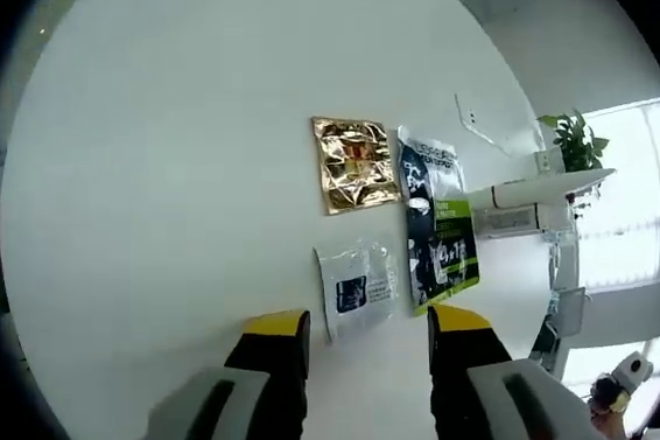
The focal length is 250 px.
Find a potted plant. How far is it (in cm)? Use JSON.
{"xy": [568, 141], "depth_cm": 75.1}
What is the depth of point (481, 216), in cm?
26.5
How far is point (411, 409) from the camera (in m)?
0.170
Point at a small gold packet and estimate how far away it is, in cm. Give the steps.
Pixel: (358, 180)
Opposite edges: (346, 121), (363, 207)
Size in the image = sqrt((363 - 346)^2 + (207 - 121)^2) = 88 px
True size ≈ 6.2 cm
Depth = focal length * true size / size in the image = 250 * 6.2 / 88 = 17.6 cm
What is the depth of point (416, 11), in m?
0.318
